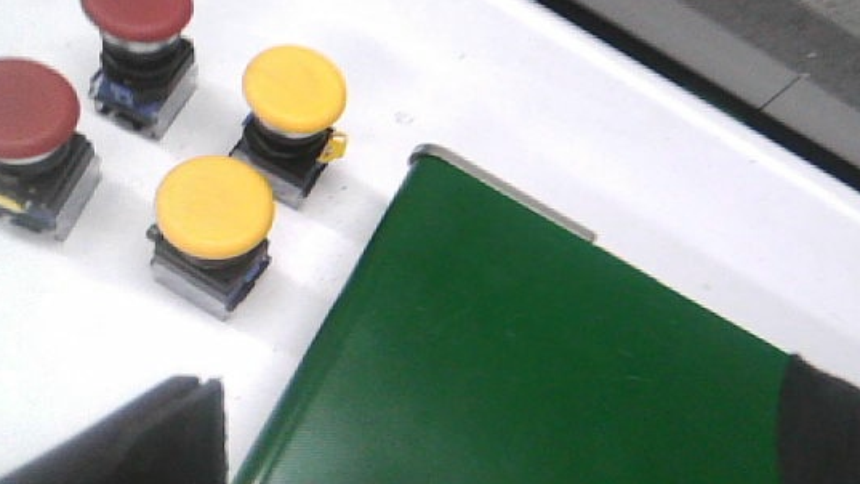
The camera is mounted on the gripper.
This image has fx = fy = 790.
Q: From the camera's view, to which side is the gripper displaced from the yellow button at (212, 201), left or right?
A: right
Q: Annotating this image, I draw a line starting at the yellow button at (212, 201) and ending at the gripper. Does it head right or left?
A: right
